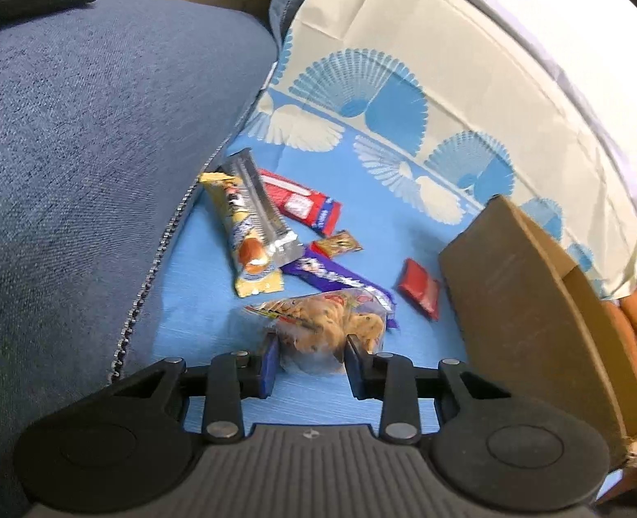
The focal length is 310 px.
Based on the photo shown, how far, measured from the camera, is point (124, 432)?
0.165ft

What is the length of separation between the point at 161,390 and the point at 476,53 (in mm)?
703

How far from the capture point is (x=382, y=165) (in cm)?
53.9

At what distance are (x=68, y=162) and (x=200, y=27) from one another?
17.4 cm

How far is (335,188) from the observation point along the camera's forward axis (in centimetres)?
40.4

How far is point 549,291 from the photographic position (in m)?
0.221

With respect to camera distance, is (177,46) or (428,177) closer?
(177,46)

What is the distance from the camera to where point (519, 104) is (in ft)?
1.678

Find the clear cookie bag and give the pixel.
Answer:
[321, 321]

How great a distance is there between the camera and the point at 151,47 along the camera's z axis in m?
0.097

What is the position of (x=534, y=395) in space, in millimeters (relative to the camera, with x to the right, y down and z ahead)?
(190, 118, 196)

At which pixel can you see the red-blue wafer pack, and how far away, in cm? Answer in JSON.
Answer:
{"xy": [301, 202], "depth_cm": 31.0}

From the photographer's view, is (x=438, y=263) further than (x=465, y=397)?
Yes

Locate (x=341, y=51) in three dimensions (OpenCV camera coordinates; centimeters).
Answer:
(4.2, -36.8, 44.8)

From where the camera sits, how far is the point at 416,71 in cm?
47.6

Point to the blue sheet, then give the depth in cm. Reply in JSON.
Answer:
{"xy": [363, 224], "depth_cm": 37.1}

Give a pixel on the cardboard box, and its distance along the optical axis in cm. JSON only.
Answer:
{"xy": [517, 289], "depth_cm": 26.0}

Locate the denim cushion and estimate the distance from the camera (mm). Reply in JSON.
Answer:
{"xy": [96, 158], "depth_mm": 69}

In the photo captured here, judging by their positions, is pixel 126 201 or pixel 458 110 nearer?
pixel 126 201

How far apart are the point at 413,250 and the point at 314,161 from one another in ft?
0.633

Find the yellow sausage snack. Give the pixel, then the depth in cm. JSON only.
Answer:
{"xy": [244, 239], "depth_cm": 22.2}

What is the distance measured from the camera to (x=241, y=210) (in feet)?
0.753

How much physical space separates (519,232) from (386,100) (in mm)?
361
